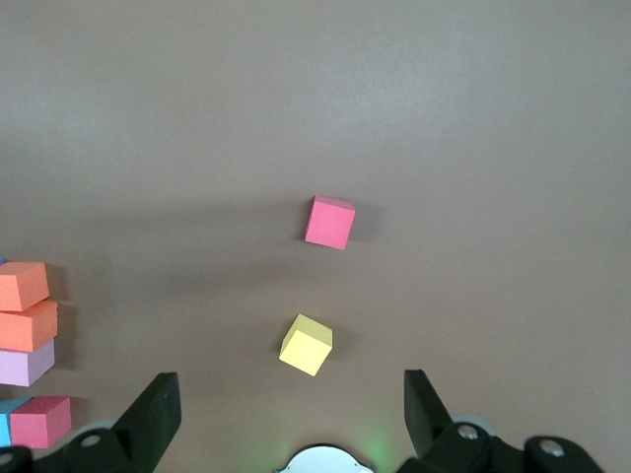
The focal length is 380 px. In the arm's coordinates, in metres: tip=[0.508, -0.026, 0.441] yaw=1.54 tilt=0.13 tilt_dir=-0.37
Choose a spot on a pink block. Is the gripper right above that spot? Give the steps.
Pink block: pixel (331, 217)
Spot straight below the gripper: (319, 216)
Error right in the image ≈ 0.018 m
Error up in the image ≈ -0.001 m
Image right, in the arm's axes = (cos(yaw), sin(yaw)) = (cos(1.54), sin(1.54)) = (0.031, 1.000)
Image up, in the arm's axes = (-sin(yaw), cos(yaw)) = (-1.000, 0.031)
Move = error right · image right + error up · image up = 0.018 · (0.031, 1.000) + (-0.001) · (-1.000, 0.031) = (0.002, 0.018) m
Target = tip + move = (0.508, -0.026) + (0.002, 0.018) = (0.510, -0.008) m
Distance to move = √(0.002² + 0.018²) = 0.018 m
Lined up (within 0.02 m)? 0.018 < 0.02, so yes
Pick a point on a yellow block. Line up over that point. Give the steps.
Yellow block: pixel (308, 344)
Spot straight below the gripper: (319, 216)
Error right in the image ≈ -0.019 m
Error up in the image ≈ -0.201 m
Image right, in the arm's axes = (cos(yaw), sin(yaw)) = (cos(1.54), sin(1.54)) = (0.031, 1.000)
Image up, in the arm's axes = (-sin(yaw), cos(yaw)) = (-1.000, 0.031)
Move = error right · image right + error up · image up = -0.019 · (0.031, 1.000) + (-0.201) · (-1.000, 0.031) = (0.200, -0.025) m
Target = tip + move = (0.508, -0.026) + (0.200, -0.025) = (0.708, -0.051) m
Distance to move = √(0.200² + (-0.025)²) = 0.202 m
Lined up to begin with (within 0.02 m)? 0.202 ≥ 0.02, so no
